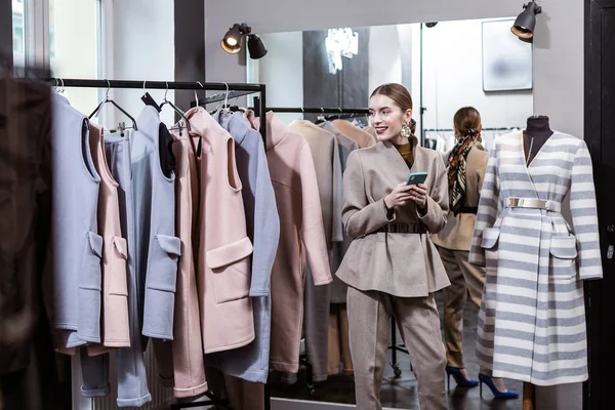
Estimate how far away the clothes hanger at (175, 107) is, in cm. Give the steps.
Edges: (164, 82), (190, 131)
Real size: about 20.4 cm
Size in the image = sqrt((190 - 164)^2 + (131 - 82)^2) = 55 px
Focal length: about 670 px
Depth = focal length * real size / size in the image = 670 * 20.4 / 55 = 248.5 cm
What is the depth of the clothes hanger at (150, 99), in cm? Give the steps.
Edges: (143, 84), (160, 112)
Real size: about 12.1 cm
Size in the image = sqrt((160 - 143)^2 + (112 - 84)^2) = 33 px
Depth = focal length * real size / size in the image = 670 * 12.1 / 33 = 245.7 cm
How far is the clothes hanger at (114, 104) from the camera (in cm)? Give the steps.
Edges: (87, 117), (137, 128)
Real size: about 18.5 cm
Size in the image = sqrt((137 - 87)^2 + (128 - 117)^2) = 51 px
Depth = focal length * real size / size in the image = 670 * 18.5 / 51 = 243.0 cm
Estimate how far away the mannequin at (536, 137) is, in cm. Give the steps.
Edges: (546, 115), (527, 165)
Real size: about 23.2 cm
Size in the image = sqrt((546 - 527)^2 + (165 - 115)^2) = 53 px
Depth = focal length * real size / size in the image = 670 * 23.2 / 53 = 293.3 cm
